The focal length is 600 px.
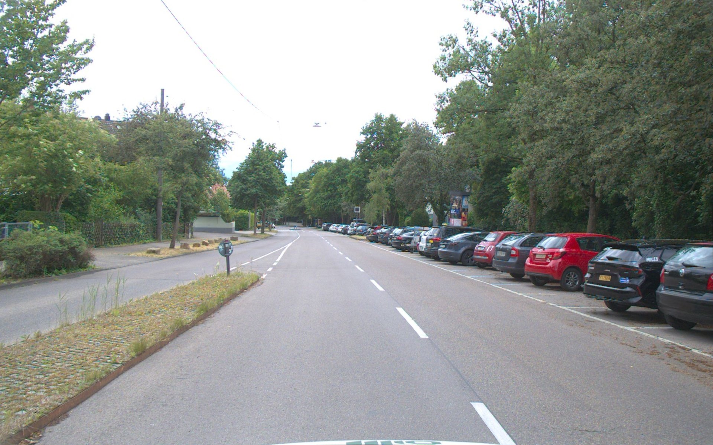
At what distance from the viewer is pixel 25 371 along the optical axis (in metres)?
5.62

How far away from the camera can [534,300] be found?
13284 millimetres

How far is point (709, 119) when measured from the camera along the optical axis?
37.4 ft

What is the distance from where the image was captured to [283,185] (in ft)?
231

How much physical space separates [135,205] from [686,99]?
3126 centimetres

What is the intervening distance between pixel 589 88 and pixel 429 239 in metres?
11.2

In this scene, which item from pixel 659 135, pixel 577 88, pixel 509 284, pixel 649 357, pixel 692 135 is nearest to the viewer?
pixel 649 357

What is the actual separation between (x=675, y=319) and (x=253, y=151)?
183 ft

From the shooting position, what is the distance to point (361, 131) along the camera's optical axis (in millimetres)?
77376

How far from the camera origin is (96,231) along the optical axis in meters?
27.8

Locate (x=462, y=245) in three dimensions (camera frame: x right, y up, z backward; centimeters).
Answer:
(427, -109, -2549)

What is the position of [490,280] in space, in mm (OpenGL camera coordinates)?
(3954, -1808, -18472)

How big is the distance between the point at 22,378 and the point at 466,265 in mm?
20909

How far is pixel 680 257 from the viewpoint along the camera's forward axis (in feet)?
32.2

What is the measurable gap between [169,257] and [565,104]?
55.3 ft

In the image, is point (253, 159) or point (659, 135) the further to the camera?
point (253, 159)

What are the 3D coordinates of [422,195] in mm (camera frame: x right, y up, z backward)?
(4800, 1810, -47887)

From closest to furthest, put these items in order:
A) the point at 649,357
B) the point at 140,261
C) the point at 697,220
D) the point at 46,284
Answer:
the point at 649,357 → the point at 46,284 → the point at 140,261 → the point at 697,220

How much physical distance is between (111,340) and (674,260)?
862 centimetres

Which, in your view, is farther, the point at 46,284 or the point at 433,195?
the point at 433,195

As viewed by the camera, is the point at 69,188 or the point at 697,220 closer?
the point at 69,188

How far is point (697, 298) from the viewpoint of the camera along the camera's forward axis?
894cm

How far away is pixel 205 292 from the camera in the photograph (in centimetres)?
1212
